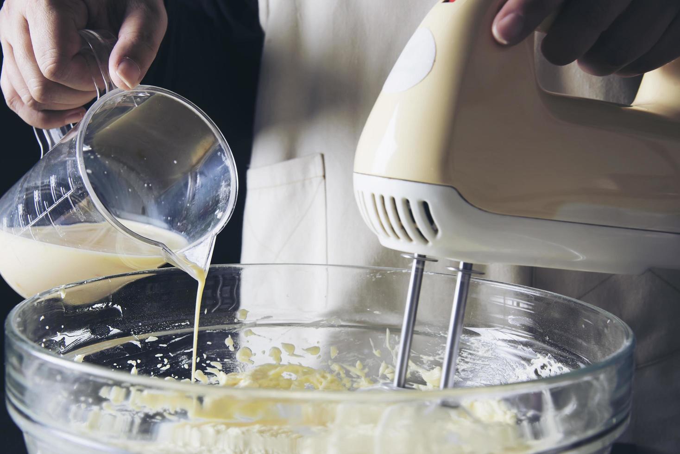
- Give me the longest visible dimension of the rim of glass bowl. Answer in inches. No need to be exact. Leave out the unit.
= 9
